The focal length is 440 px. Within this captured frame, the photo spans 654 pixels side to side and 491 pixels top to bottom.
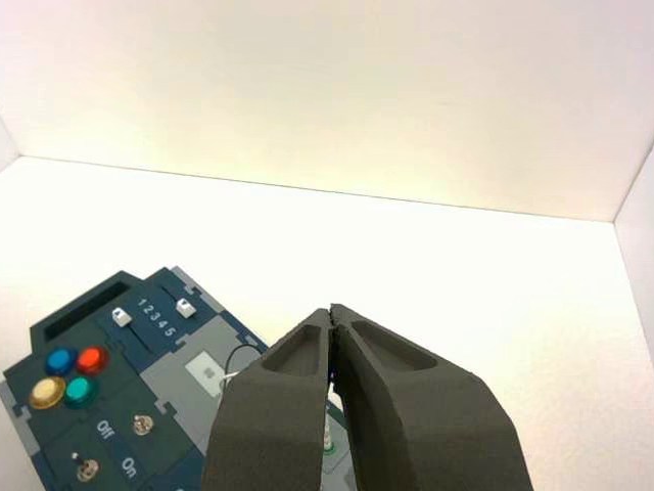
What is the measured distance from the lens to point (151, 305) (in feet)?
1.582

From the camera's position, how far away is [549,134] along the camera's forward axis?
23.51 inches

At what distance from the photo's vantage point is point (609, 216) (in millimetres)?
661

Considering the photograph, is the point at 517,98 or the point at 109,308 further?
the point at 517,98

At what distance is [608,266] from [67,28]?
0.866 m

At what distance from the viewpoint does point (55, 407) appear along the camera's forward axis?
1.297 feet

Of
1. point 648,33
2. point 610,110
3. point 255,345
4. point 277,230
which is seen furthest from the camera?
point 277,230

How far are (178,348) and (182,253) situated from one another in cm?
24.8

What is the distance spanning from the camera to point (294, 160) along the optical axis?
0.721 meters

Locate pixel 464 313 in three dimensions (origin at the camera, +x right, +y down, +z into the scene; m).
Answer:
(0.174, 0.087, 0.563)

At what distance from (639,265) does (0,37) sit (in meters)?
1.016

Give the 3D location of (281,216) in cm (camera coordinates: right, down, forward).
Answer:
(-7.5, -4.8, 71.0)

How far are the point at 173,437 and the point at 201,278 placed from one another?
0.909 ft

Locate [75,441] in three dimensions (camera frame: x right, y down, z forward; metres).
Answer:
(-0.227, 0.176, 0.374)

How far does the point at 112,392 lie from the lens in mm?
407

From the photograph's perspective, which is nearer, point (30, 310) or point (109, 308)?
point (109, 308)

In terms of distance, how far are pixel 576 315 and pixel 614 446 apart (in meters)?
0.160

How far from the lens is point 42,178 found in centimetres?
82.6

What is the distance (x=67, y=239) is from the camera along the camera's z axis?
694 mm

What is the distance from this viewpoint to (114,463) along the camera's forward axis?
36.0 centimetres

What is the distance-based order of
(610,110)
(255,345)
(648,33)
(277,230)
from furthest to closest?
(277,230) → (610,110) → (648,33) → (255,345)

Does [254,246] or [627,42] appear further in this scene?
[254,246]

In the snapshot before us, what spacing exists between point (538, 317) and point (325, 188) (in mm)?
378
